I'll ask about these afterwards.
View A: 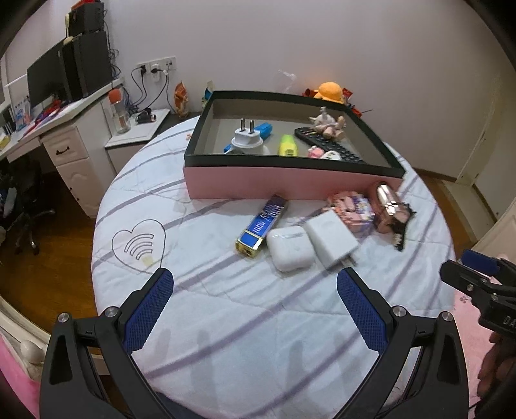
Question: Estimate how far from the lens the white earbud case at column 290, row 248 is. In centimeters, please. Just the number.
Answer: 17.5

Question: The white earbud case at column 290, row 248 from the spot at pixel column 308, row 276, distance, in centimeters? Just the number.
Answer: 3.3

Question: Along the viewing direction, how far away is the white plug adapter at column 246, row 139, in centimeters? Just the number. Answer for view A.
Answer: 21.2

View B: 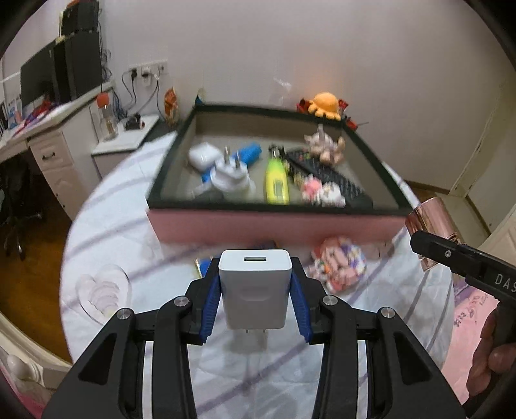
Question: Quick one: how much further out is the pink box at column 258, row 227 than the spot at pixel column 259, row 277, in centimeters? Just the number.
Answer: 7.2

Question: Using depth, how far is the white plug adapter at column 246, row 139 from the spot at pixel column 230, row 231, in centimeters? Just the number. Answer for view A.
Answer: 10.3

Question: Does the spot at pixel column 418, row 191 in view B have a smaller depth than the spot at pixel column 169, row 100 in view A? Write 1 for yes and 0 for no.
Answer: 0

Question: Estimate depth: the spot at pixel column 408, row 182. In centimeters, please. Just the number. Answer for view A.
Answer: 28.3

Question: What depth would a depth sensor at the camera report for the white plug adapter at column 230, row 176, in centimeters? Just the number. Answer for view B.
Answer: 17.2

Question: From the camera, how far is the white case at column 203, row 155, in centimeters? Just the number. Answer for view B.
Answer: 24.8

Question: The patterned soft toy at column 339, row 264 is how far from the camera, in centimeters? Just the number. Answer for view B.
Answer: 16.8

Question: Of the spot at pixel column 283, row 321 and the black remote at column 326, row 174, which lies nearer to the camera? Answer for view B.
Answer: spot at pixel column 283, row 321

